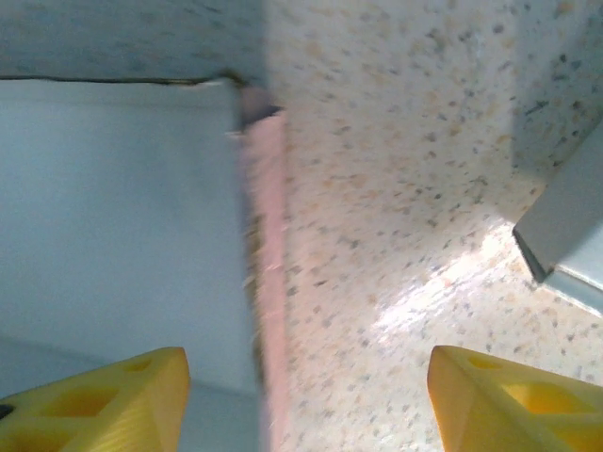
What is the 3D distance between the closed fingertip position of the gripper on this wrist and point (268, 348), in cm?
5.6

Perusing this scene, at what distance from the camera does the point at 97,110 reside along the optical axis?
130 mm

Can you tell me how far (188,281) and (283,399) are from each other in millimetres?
68

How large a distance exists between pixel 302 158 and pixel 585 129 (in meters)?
0.078

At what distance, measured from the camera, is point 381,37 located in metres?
0.099

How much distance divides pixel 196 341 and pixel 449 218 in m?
0.120

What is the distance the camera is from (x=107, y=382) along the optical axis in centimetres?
7.2

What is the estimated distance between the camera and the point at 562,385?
0.068 m

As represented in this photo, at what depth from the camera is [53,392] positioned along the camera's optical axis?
2.71 inches

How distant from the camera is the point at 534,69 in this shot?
3.68 inches

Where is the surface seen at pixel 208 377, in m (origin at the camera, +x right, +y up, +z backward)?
(-0.045, -0.070, -0.174)

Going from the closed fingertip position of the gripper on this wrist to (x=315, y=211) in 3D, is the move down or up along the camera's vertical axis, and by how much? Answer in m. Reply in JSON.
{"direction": "up", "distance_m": 0.041}

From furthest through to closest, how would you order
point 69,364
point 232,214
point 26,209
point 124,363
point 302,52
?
point 69,364, point 26,209, point 232,214, point 302,52, point 124,363

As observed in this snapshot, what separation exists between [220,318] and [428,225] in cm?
9.3

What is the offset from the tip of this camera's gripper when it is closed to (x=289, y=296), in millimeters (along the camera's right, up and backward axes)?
(-6, 9, -50)

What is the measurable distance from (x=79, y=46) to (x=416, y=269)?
13.6 centimetres

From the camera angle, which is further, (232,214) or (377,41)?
(232,214)

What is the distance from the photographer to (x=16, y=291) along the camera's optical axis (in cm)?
18.5

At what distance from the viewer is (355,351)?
5.74 inches

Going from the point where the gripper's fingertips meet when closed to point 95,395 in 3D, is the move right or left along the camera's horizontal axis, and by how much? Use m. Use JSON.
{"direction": "left", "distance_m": 0.042}

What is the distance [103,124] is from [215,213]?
51mm

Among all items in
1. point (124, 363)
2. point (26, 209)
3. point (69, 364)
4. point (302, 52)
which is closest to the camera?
point (124, 363)

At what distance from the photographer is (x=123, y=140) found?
0.434ft

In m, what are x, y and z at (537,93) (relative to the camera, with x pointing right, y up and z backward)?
(0.061, 0.036, -0.095)

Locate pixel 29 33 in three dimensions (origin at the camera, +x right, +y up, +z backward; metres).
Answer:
(-0.093, 0.067, -0.124)

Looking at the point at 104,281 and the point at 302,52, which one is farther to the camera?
the point at 104,281
